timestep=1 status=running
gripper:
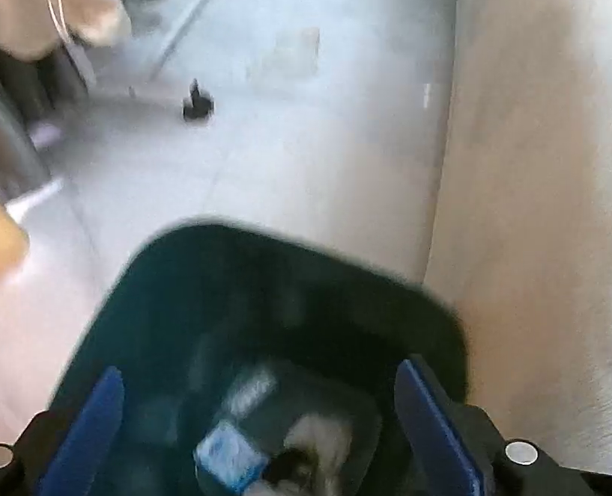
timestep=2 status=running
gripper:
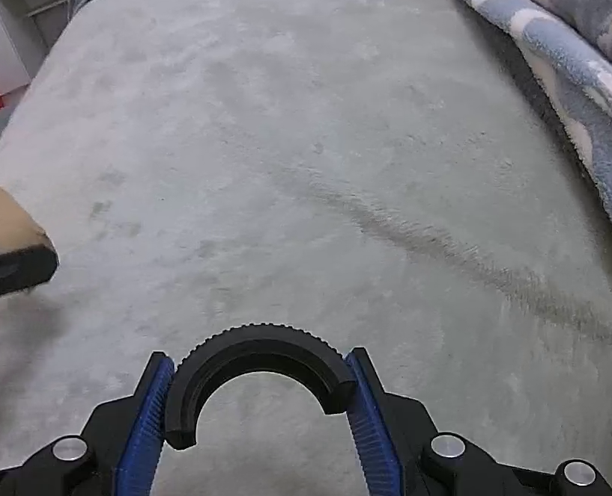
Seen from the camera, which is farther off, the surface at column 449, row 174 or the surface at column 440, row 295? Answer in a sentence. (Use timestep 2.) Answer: It's the surface at column 449, row 174.
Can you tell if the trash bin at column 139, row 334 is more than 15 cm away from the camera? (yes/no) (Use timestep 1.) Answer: Yes.
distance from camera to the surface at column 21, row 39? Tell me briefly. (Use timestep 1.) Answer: Approximately 40.6 cm.
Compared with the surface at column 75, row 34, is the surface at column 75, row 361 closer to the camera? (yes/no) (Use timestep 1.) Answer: Yes.
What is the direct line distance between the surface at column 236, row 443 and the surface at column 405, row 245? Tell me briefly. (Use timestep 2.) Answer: Close to 12.1 cm.
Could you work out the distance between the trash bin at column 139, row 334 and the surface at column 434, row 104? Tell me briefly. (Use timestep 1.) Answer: 58.0 cm
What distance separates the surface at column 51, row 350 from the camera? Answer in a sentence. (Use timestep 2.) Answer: The camera is 20.6 cm from the surface at column 51, row 350.
